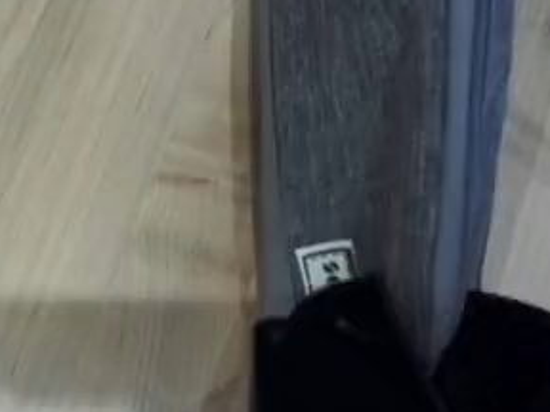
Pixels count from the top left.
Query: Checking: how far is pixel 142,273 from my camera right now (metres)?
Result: From the viewpoint of this photo, pixel 142,273 is 0.240 m away.
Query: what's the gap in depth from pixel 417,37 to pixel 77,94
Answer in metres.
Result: Relative to pixel 417,37, pixel 77,94 is further back by 0.064 m.
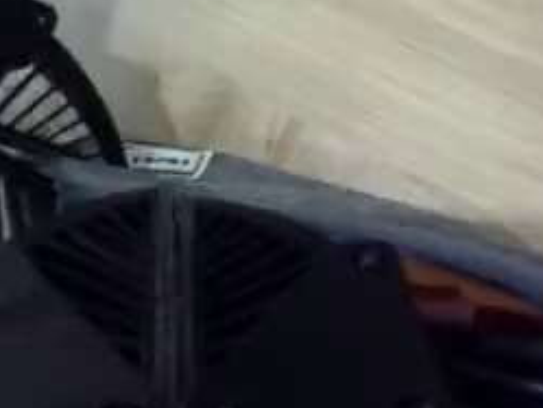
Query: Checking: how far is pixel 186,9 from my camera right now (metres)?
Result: From the viewpoint of this photo, pixel 186,9 is 0.333 m away.
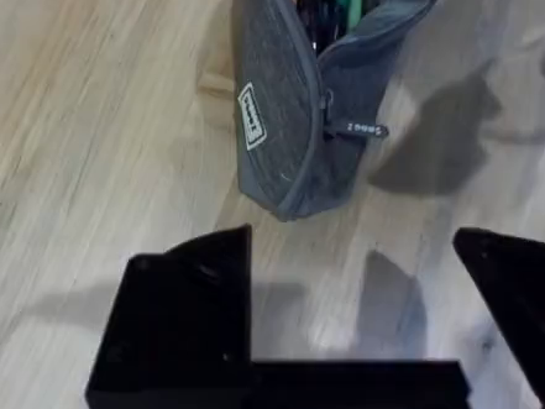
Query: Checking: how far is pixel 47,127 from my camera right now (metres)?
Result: From the viewpoint of this photo, pixel 47,127 is 0.294 m away.
